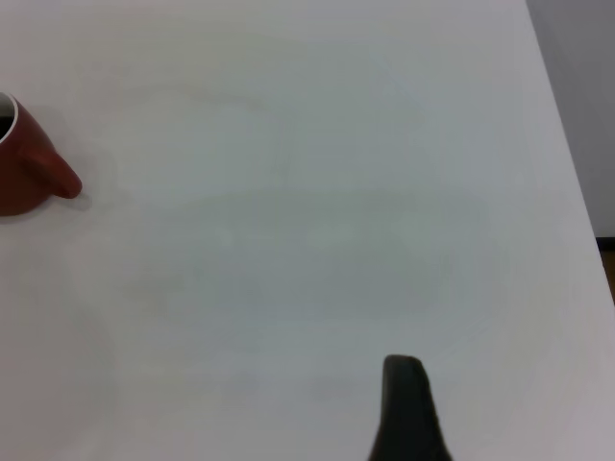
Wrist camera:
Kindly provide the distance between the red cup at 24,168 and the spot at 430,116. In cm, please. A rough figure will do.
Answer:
Roughly 39 centimetres in a straight line.
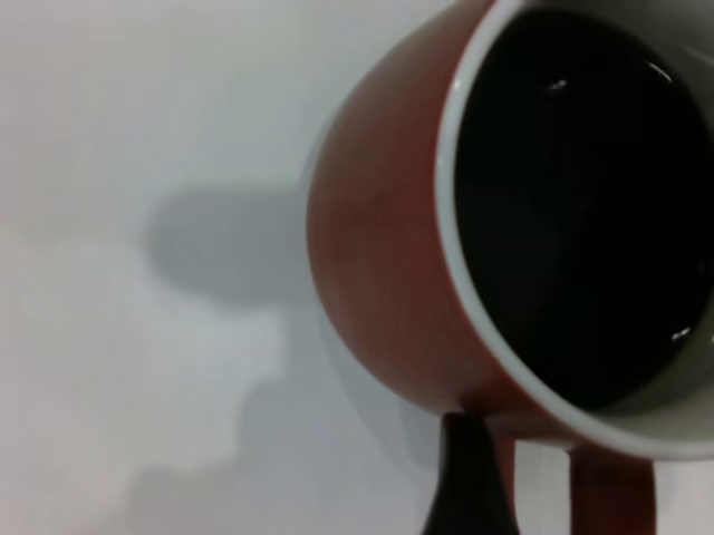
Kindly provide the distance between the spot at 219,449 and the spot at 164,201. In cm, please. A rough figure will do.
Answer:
Roughly 7 centimetres in a straight line.
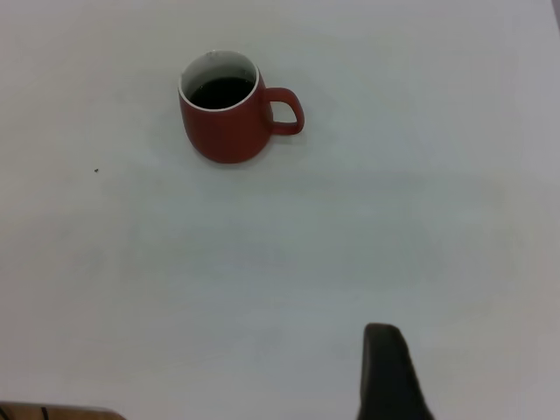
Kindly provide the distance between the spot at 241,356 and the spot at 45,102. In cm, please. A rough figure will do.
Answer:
Roughly 38 centimetres in a straight line.
